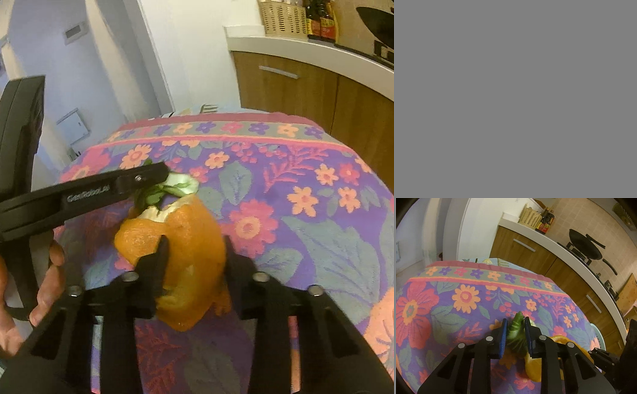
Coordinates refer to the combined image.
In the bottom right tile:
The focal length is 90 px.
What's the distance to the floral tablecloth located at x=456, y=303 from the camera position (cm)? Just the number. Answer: 12
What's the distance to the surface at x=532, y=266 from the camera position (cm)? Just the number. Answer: 47
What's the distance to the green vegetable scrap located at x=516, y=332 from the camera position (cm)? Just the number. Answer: 11
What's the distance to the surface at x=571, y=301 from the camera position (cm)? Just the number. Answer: 26
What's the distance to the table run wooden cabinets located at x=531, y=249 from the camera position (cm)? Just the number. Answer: 41
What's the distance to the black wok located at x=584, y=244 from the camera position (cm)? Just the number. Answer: 39
